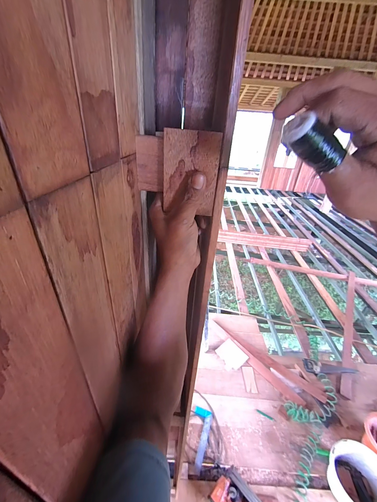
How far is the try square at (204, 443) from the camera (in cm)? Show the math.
Endpoints: (197, 406), (198, 473)
Real span ~ 39.3 cm
Span in pixels = sqrt((198 - 197)**2 + (473 - 406)**2) = 67 px
Focal length ~ 210 px
Distance = focal length * real span / span in pixels = 210 * 39.3 / 67 = 123.2 cm
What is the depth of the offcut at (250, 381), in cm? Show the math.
Endpoints: (246, 366), (252, 393)
Real span ~ 20.8 cm
Span in pixels = sqrt((252 - 246)**2 + (393 - 366)**2) = 28 px
Distance = focal length * real span / span in pixels = 210 * 20.8 / 28 = 156.0 cm
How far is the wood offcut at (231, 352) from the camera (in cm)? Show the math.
Endpoints: (221, 344), (241, 366)
Real span ~ 24.4 cm
Span in pixels = sqrt((241 - 221)**2 + (366 - 344)**2) = 30 px
Distance = focal length * real span / span in pixels = 210 * 24.4 / 30 = 170.8 cm
